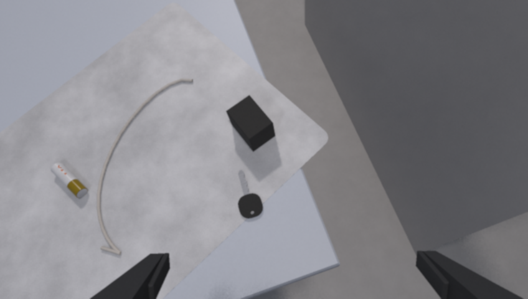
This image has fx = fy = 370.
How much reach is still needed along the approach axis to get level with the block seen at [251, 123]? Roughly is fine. approximately 29 cm
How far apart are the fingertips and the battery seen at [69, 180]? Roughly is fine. approximately 38 cm
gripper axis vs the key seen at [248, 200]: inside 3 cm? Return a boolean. false
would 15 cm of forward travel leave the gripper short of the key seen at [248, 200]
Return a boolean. true
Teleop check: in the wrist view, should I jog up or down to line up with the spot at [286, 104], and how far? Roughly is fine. up: 2 cm
